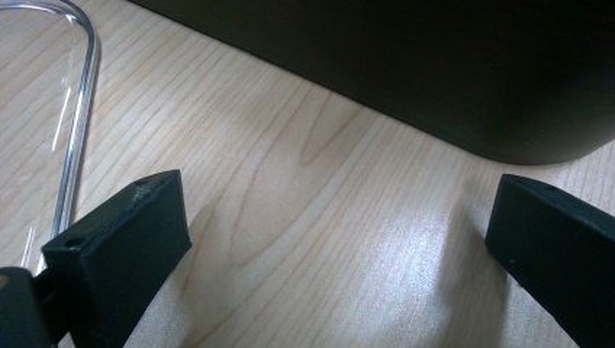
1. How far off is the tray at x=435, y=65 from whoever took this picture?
0.087 m
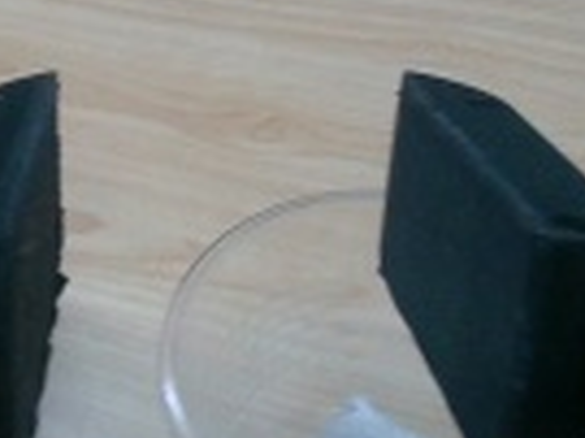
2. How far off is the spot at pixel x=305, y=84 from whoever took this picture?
0.341 m
